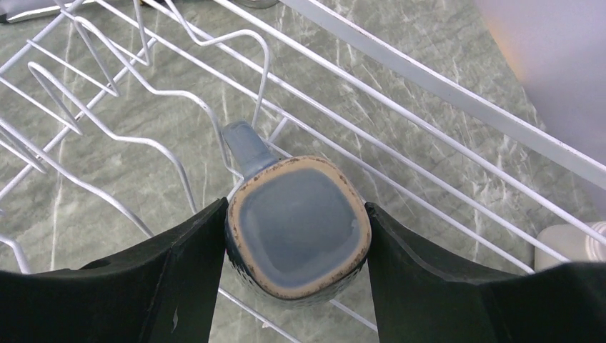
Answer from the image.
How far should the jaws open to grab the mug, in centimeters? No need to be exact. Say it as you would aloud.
five centimetres
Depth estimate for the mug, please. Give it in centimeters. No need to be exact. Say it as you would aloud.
eleven centimetres
